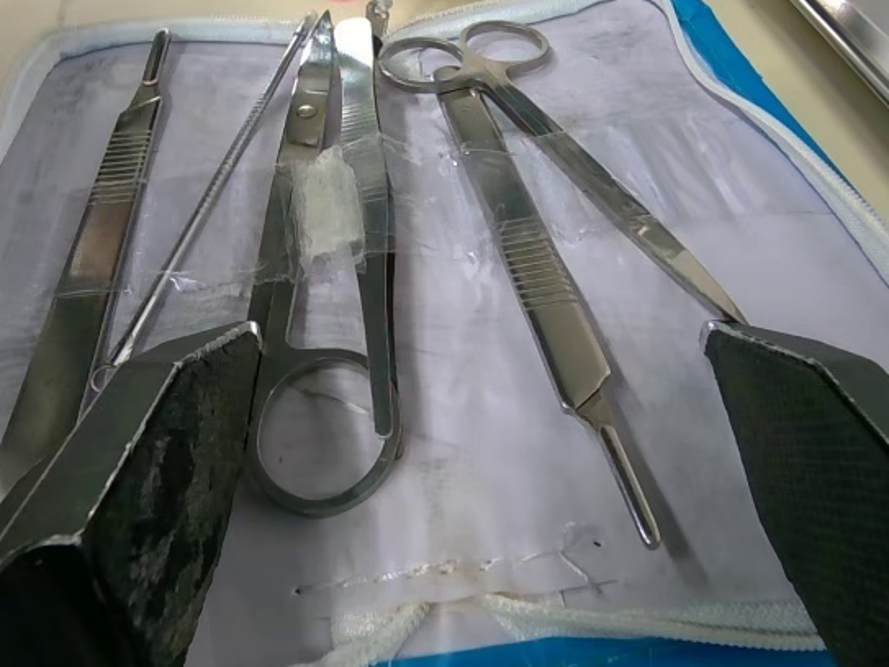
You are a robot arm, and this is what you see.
the scissors @ (x=284, y=362) measured width:
2.4 cm
the scissors @ (x=284, y=362) z distance from camera:
10.3 cm
